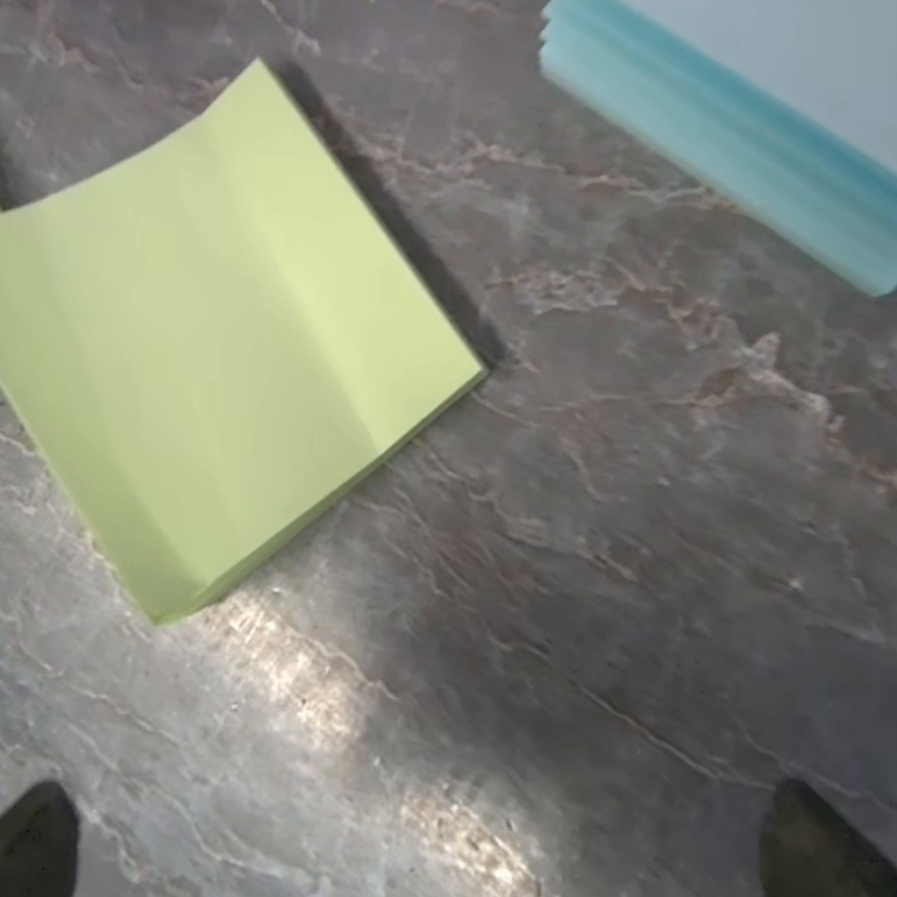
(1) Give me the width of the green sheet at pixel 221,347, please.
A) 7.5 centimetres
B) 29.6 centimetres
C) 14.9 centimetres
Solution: A)
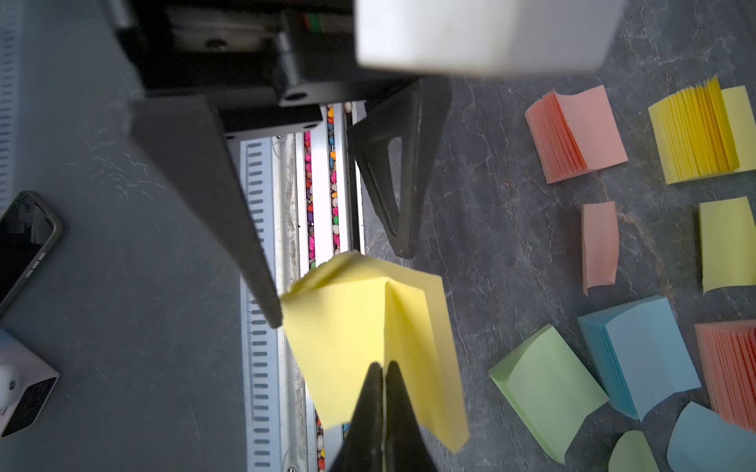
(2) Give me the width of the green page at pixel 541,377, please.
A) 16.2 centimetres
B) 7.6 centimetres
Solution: B)
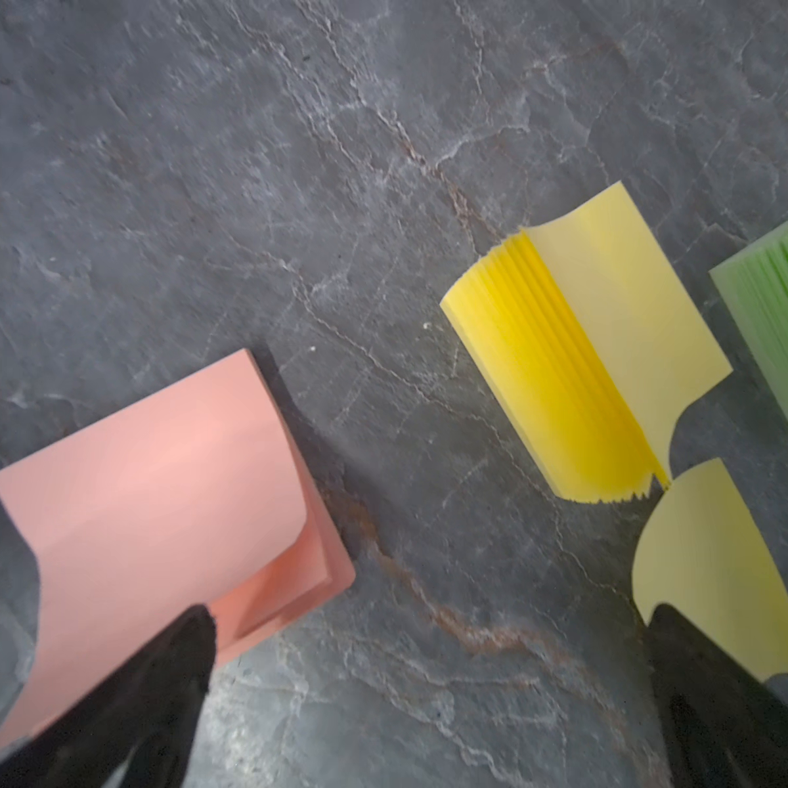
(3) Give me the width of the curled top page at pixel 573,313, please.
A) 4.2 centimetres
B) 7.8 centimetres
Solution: B)
